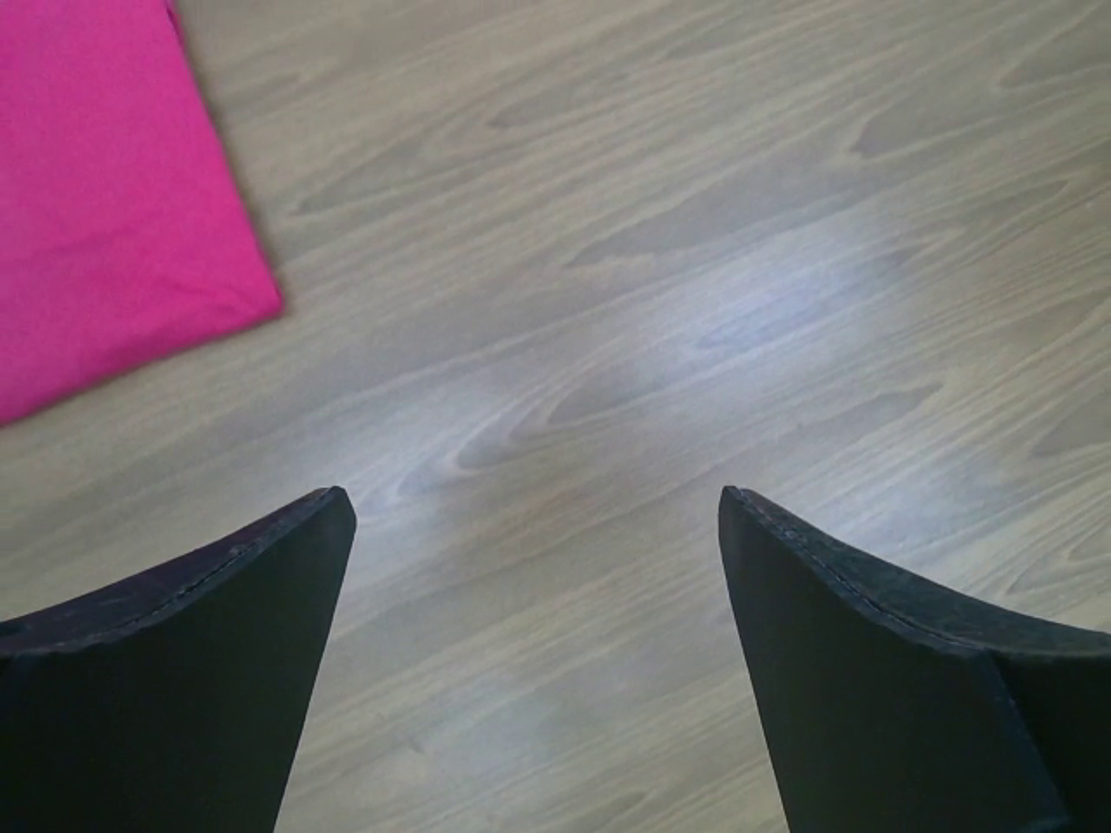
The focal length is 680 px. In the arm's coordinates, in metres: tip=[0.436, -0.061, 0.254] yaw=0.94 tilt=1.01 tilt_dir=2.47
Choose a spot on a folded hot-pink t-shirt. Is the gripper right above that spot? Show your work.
Folded hot-pink t-shirt: pixel (105, 191)
Where the gripper would land: (524, 504)
Gap right in the image ~ -0.219 m
Gap up in the image ~ 0.164 m
Image right, in the arm's axes = (cos(yaw), sin(yaw)) = (cos(0.94), sin(0.94)) = (0.590, 0.808)
Image up, in the arm's axes = (-sin(yaw), cos(yaw)) = (-0.808, 0.590)
Move = gap right * image right + gap up * image up = -0.219 * (0.590, 0.808) + 0.164 * (-0.808, 0.590) = (-0.262, -0.080) m
New position = tip + move = (0.436, -0.061) + (-0.262, -0.080) = (0.174, -0.141) m
Distance to move = sqrt((-0.262)**2 + (-0.080)**2) = 0.274 m
Lined up (within 0.02 m)? 0.274 >= 0.02, so no
